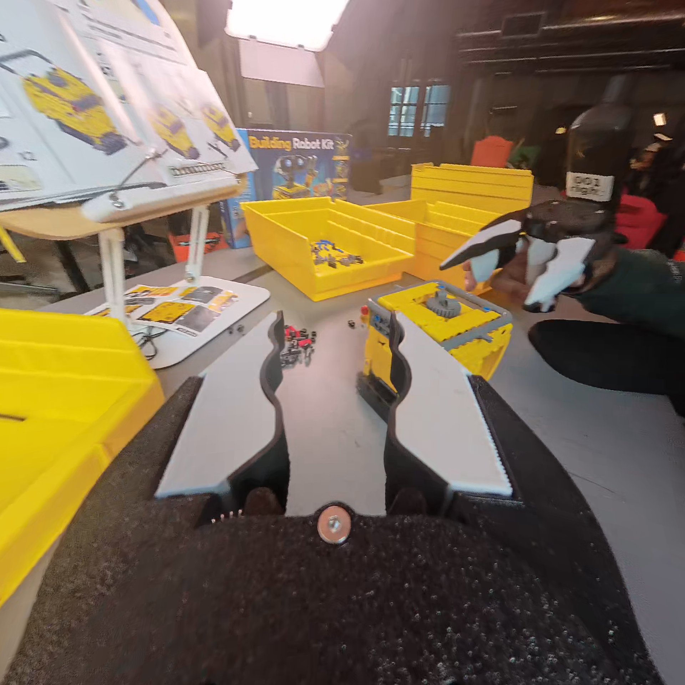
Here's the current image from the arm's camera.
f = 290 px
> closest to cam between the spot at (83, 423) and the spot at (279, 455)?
the spot at (279, 455)
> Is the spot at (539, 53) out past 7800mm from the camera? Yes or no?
no
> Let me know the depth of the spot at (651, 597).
170mm
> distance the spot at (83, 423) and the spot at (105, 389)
49mm
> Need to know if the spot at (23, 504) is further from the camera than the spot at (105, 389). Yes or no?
no
